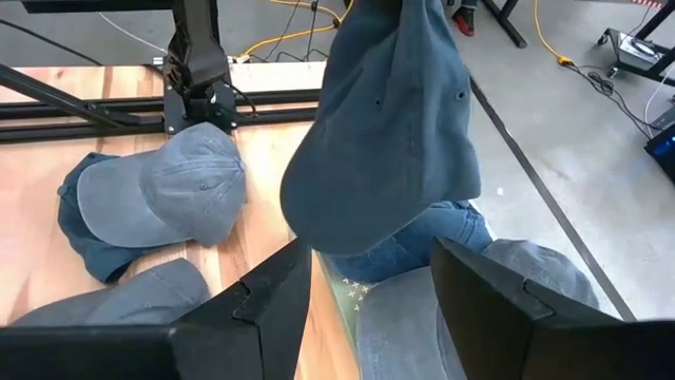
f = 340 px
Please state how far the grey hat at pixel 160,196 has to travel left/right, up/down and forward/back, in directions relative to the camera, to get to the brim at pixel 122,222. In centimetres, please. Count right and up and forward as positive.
(-4.6, -3.5, -1.2)
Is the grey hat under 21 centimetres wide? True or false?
True.
